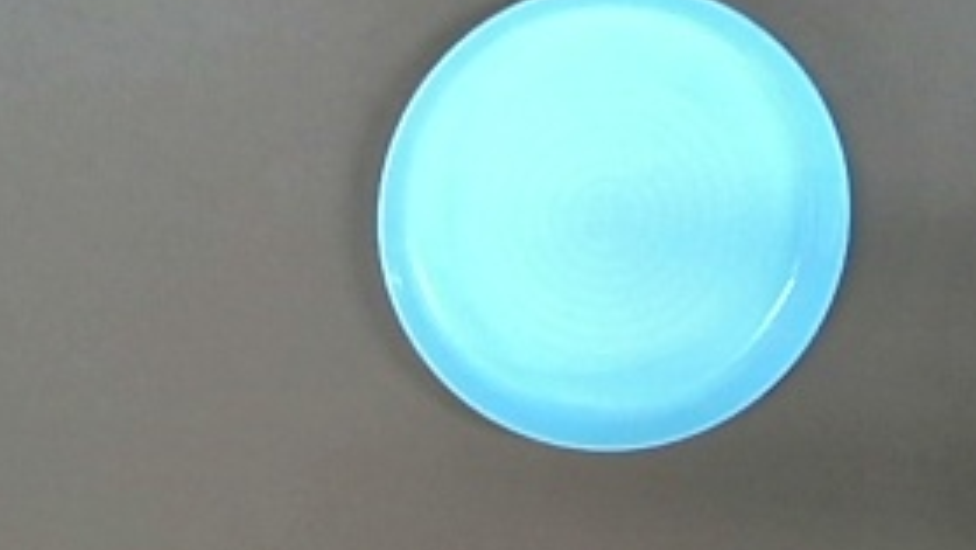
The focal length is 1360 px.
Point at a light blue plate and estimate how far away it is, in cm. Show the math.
Location: (617, 166)
Endpoints: (379, 217), (848, 217)
Span in the image = 848 − 379 = 469 px
Physical span ≈ 18.5 cm
Distance = focal length × physical span ÷ span in the image = 1360 × 18.5 ÷ 469 = 53.6 cm
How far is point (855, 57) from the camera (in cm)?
53.8
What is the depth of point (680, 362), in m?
0.559
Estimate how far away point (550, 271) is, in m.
0.553
